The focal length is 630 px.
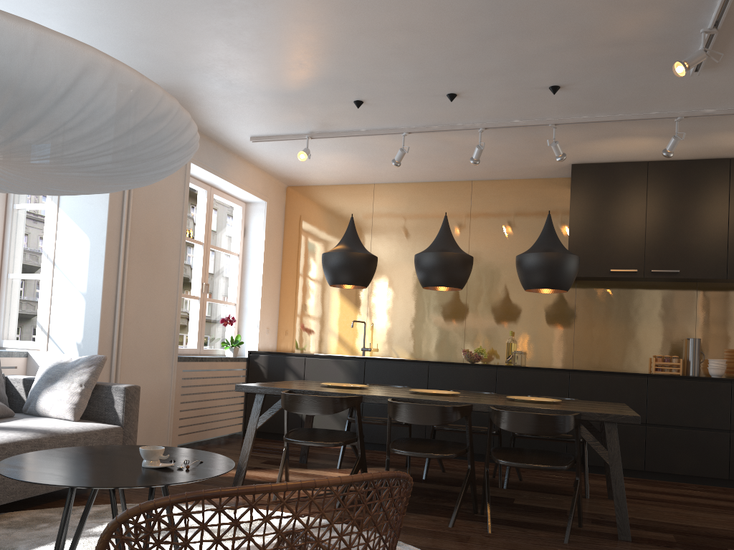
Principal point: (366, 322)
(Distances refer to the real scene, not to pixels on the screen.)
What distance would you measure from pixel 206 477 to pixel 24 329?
56973 mm

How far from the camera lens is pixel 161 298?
5.17m

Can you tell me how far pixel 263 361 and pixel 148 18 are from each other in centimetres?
356

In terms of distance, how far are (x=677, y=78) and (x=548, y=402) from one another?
222cm

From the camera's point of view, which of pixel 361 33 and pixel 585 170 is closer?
pixel 361 33

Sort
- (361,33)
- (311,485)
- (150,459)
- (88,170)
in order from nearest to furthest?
(311,485) → (88,170) → (150,459) → (361,33)

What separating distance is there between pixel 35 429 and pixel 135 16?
2387 mm

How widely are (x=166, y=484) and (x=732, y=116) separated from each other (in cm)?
460

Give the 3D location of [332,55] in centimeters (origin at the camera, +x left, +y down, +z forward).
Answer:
(22, -168, 398)

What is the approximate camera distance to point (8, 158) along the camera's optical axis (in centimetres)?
183

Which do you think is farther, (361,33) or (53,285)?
(53,285)

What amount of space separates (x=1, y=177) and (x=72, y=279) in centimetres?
270

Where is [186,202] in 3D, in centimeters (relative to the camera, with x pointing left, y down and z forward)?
(154, -103, 543)

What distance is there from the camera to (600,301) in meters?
6.16

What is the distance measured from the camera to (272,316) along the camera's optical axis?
279 inches

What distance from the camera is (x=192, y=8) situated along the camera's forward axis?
3502mm

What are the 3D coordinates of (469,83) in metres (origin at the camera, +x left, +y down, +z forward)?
(-0.69, -1.61, 4.27)

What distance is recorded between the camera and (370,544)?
3.10 meters

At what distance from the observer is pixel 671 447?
207 inches

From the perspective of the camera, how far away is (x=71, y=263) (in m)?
4.62

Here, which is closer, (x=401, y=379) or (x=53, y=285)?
(x=53, y=285)

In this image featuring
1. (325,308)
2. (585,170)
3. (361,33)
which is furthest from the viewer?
(325,308)

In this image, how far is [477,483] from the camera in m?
4.76
